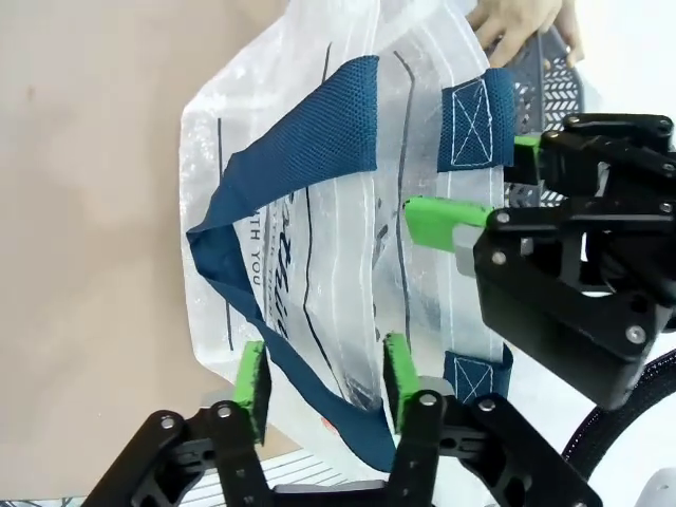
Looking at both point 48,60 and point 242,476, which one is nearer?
point 242,476

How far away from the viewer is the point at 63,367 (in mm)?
278

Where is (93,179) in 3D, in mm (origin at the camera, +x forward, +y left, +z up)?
(268, 202, 66)

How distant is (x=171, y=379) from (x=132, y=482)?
0.30m

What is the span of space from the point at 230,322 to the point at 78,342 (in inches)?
6.02

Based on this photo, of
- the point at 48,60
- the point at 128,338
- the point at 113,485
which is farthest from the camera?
the point at 128,338

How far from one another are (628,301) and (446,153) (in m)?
0.10

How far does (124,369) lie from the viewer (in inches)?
12.34

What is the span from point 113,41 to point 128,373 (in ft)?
0.99

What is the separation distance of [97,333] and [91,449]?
5.36 inches

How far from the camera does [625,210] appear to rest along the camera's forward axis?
0.305 ft

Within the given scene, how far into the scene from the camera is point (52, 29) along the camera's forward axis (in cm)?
21.0

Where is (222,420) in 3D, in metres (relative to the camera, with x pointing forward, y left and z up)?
(0.095, 0.031, -0.044)

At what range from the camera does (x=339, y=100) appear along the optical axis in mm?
123

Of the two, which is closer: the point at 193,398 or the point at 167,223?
the point at 167,223

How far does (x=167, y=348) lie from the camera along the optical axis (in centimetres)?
33.6

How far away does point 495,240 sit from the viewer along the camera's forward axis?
0.353 feet

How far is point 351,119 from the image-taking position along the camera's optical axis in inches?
4.81

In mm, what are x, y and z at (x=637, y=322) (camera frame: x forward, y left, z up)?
(74, -76, -16)

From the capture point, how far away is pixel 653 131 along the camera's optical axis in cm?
11.7

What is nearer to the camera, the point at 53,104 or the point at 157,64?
the point at 53,104

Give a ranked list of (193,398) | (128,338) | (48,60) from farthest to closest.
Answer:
(193,398)
(128,338)
(48,60)

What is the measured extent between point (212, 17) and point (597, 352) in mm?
368
